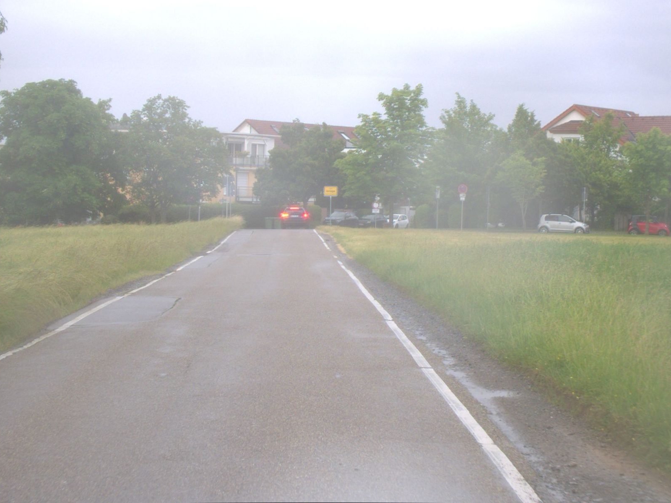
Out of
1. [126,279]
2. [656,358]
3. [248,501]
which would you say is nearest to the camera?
[248,501]

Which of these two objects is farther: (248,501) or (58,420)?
(58,420)

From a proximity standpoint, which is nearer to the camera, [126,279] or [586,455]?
[586,455]

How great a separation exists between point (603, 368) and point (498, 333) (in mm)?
4499

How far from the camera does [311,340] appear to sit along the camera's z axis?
16609 mm

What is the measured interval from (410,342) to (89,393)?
18.3 ft

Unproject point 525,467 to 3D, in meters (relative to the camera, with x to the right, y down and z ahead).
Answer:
(1.16, 1.31, 8.81)

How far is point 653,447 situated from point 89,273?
15.5 metres

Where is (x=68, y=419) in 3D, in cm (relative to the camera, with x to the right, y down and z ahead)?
(-189, 119, 1016)

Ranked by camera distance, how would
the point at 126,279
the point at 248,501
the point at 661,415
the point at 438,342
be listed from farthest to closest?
1. the point at 126,279
2. the point at 438,342
3. the point at 661,415
4. the point at 248,501

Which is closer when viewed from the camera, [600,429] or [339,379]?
[600,429]

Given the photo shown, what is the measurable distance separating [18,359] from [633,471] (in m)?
7.52

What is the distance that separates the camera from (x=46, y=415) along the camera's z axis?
10.4 m

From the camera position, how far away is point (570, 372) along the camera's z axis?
12.3 meters

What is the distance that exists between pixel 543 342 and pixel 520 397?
1868 millimetres

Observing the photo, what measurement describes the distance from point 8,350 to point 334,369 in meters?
4.46

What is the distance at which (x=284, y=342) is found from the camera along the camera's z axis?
1610 centimetres

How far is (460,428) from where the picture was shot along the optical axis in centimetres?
1044

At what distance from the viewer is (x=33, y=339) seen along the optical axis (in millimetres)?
17698

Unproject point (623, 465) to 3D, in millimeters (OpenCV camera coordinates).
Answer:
(1847, 1361, 9262)

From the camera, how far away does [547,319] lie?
16.4 m

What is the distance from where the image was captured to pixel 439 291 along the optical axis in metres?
22.9

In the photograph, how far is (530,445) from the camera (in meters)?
10.1
